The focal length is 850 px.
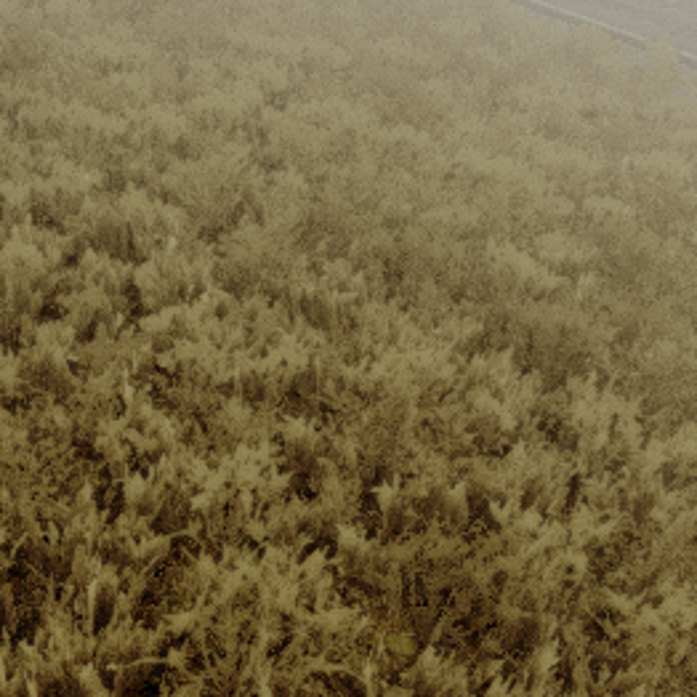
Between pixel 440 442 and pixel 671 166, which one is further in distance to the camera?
pixel 671 166

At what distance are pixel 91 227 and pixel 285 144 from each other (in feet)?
7.20

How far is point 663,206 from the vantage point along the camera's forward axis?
26.0 feet

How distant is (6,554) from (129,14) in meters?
8.88

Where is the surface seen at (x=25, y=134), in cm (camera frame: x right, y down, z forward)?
(-298, -198, 736)

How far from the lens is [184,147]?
773cm

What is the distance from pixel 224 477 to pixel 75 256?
113 inches

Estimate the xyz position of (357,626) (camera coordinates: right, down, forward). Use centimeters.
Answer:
(1, 117, 393)

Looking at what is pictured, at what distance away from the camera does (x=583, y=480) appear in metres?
4.77

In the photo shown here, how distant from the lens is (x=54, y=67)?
8639 mm

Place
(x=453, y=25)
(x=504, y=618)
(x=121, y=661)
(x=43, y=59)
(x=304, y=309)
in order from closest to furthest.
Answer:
(x=121, y=661), (x=504, y=618), (x=304, y=309), (x=43, y=59), (x=453, y=25)

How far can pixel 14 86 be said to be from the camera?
7.80m

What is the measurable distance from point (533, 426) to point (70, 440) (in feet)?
8.59

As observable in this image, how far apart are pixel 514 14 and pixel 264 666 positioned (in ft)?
40.6

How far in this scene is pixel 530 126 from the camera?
9667mm

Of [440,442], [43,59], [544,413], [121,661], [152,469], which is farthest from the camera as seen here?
[43,59]

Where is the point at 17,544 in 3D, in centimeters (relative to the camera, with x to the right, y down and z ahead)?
(-147, 83, 375)

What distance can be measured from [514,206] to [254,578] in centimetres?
518

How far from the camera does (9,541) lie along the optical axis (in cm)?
393

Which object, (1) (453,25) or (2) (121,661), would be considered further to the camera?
(1) (453,25)

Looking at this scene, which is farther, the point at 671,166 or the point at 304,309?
the point at 671,166

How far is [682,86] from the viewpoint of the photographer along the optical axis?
506 inches

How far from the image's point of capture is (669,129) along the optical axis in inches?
407
